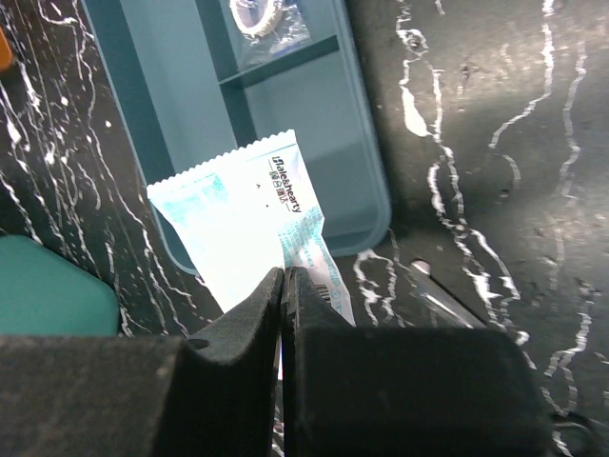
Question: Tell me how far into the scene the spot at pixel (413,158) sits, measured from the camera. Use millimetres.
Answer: 201mm

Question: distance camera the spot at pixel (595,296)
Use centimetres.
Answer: 18.4cm

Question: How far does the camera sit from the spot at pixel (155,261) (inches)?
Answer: 12.0in

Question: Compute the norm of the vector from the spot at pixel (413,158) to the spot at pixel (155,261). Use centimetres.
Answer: 21.7cm

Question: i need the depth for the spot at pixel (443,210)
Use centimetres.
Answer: 20.2cm

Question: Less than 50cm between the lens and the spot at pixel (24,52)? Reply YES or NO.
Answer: YES

